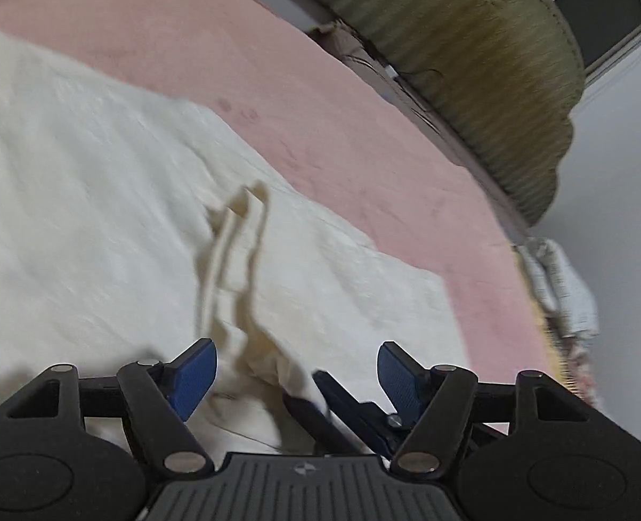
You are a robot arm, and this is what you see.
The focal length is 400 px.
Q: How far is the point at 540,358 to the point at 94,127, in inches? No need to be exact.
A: The 3D distance between the point at 540,358 and the point at 94,127 comes to 34 in.
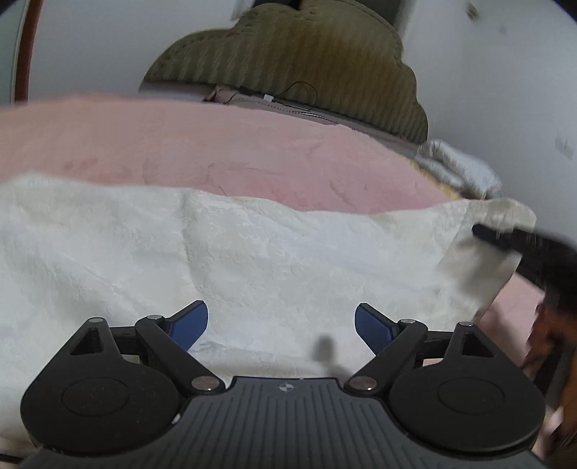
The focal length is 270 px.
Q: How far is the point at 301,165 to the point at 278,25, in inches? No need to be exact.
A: The 3D distance between the point at 301,165 and the point at 278,25 comes to 51 in.
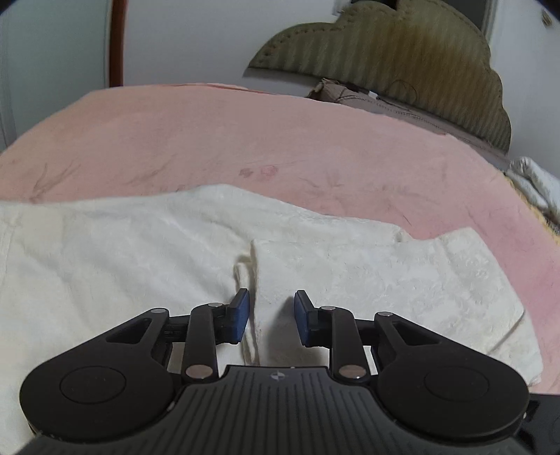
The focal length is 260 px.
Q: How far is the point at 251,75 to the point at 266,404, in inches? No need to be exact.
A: The 3D distance between the point at 251,75 and the point at 266,404 comes to 62 in.
